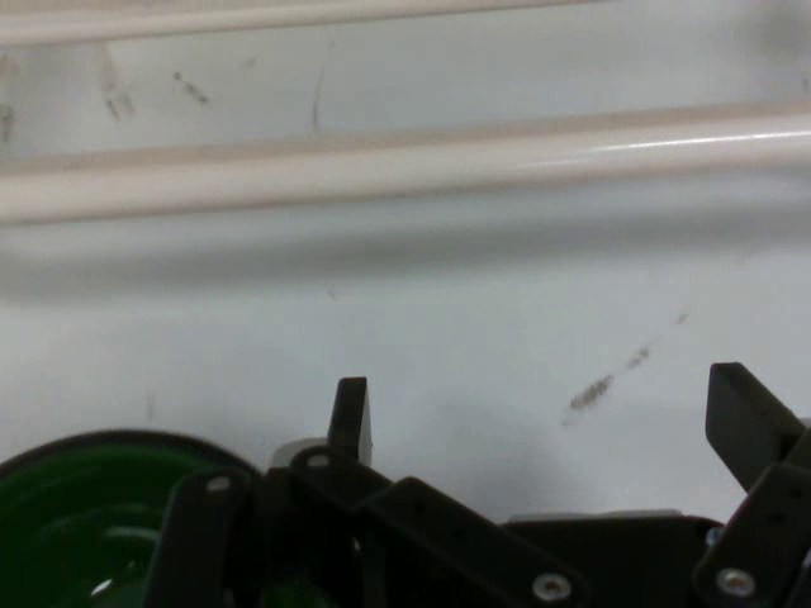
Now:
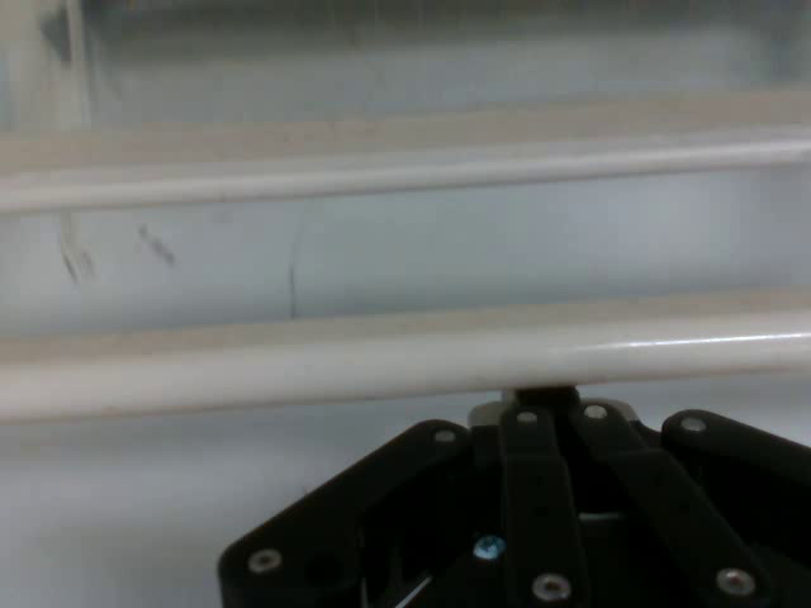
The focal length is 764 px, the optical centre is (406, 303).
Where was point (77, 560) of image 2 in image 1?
[135, 351]
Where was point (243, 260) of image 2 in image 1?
[270, 101]
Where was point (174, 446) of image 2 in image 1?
[215, 259]
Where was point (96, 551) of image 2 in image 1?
[152, 344]
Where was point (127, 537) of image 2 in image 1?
[178, 332]
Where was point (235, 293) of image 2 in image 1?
[263, 130]
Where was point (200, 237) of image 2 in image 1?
[230, 81]
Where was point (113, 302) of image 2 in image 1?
[153, 138]
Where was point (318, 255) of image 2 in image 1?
[339, 96]
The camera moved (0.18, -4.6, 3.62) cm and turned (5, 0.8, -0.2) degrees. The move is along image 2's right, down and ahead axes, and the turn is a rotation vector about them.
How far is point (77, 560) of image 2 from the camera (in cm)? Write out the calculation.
Match in image 1: (135, 351)
Lens distortion: small
Corrected for the turn = (135, 351) rotated by (-5, -0.8, 0.2) degrees = (120, 418)
Shift in y = 418 - 560 = -142 px
Pixels from centre = 418 - 303 = 115 px
Depth = (focal length * move down - pixels from centre * move ahead) / shift = (764 * (-4.6) - 115 * 3.62) / (-142) = (-3514.4 - 416.3) / (-142) = -3930.7 / (-142) = 27.7 cm
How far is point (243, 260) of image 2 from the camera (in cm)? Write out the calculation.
Match in image 1: (270, 101)
Lens distortion: small
Corrected for the turn = (270, 101) rotated by (-5, -0.8, 0.2) degrees = (262, 170)
Shift in y = 170 - 260 = -90 px
Pixels from centre = 170 - 303 = -133 px
Depth = (focal length * move down - pixels from centre * move ahead) / shift = (764 * (-4.6) - (-133) * 3.62) / (-90) = (-3514.4 - (-481.46)) / (-90) = -3032.94 / (-90) = 33.7 cm
